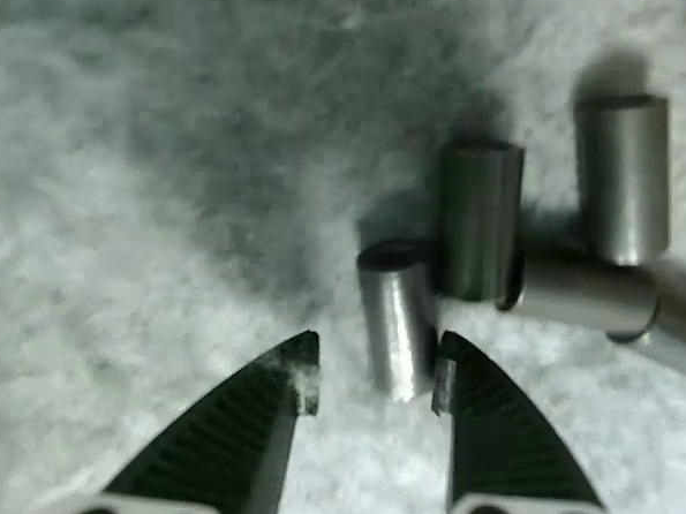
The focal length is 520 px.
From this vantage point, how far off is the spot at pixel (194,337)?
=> It's 12.9 cm away.
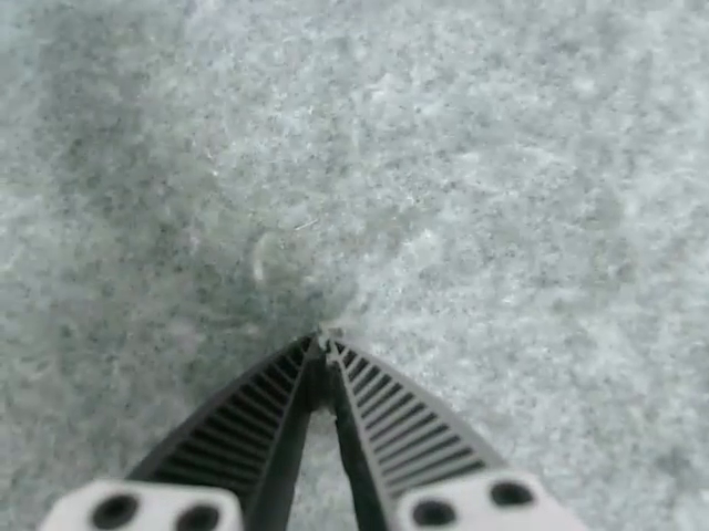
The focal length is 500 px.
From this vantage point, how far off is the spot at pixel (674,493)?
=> It's 12.3 cm away.
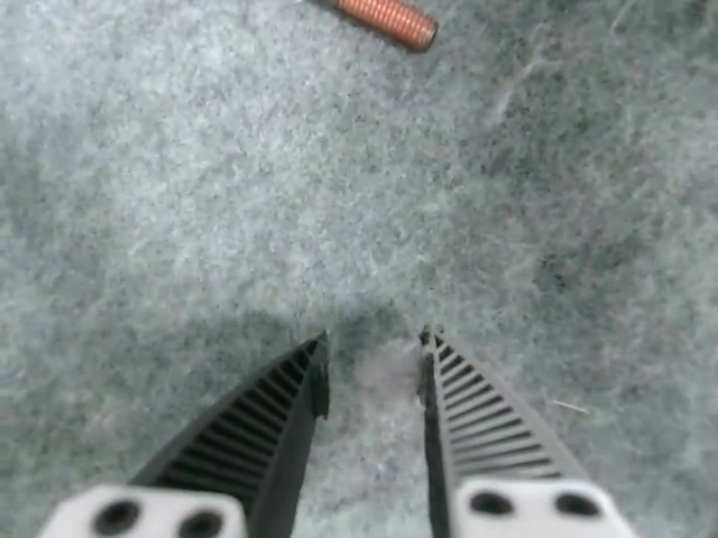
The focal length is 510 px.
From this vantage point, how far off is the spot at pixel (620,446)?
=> It's 13.1 cm away.
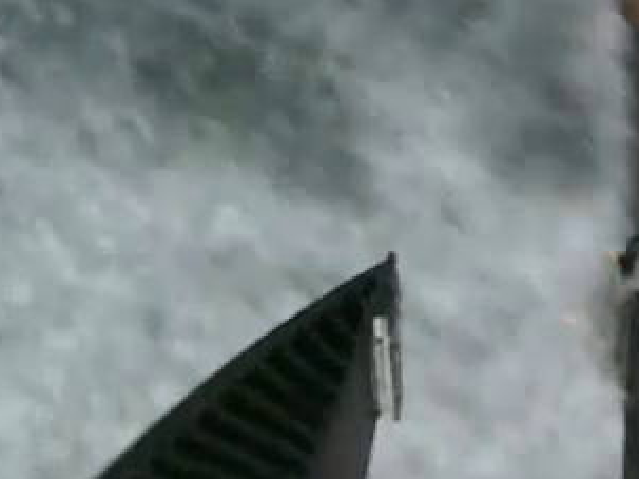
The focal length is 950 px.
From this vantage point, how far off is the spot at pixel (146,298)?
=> It's 14.2 cm away.
